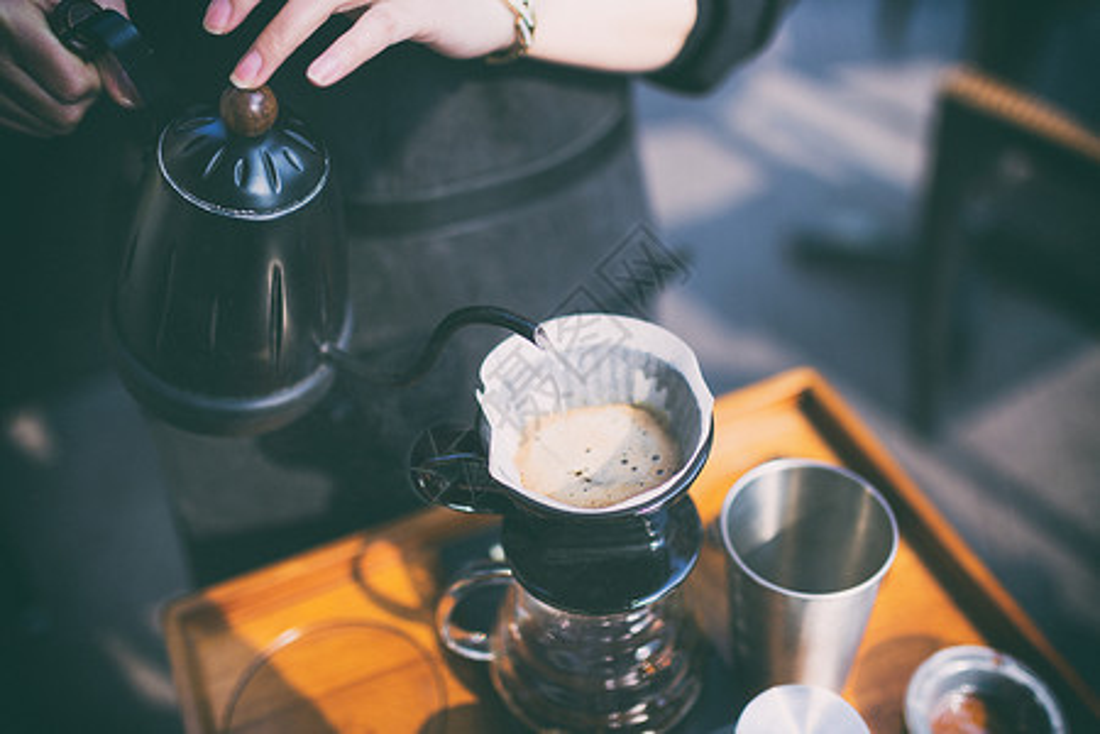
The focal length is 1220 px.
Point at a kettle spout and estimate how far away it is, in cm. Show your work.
Location: (438, 343)
Opposite edges: (338, 368), (529, 319)
Apparent size = √((529 − 338)² + (368 − 319)²) = 197 px
Physical size ≈ 9.4 cm
Distance = focal length × physical size ÷ apparent size = 1220 × 9.4 ÷ 197 = 58.2 cm
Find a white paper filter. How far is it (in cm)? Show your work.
Location: (592, 382)
Opposite edges: (477, 397), (705, 382)
Apparent size = √((705 − 477)² + (397 − 382)²) = 228 px
Physical size ≈ 11.8 cm
Distance = focal length × physical size ÷ apparent size = 1220 × 11.8 ÷ 228 = 63.1 cm
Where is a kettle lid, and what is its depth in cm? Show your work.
Location: (243, 157)
Opposite edges: (157, 148), (328, 167)
Apparent size = √((328 − 157)² + (167 − 148)²) = 172 px
Physical size ≈ 8.2 cm
Distance = focal length × physical size ÷ apparent size = 1220 × 8.2 ÷ 172 = 58.2 cm
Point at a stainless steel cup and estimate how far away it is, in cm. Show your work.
Location: (803, 571)
Opposite edges: (788, 681), (817, 463)
Apparent size = √((817 − 788)² + (681 − 463)²) = 220 px
Physical size ≈ 12.3 cm
Distance = focal length × physical size ÷ apparent size = 1220 × 12.3 ÷ 220 = 68.2 cm
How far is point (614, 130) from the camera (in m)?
0.891
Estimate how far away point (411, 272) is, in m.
0.829
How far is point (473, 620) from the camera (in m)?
0.747
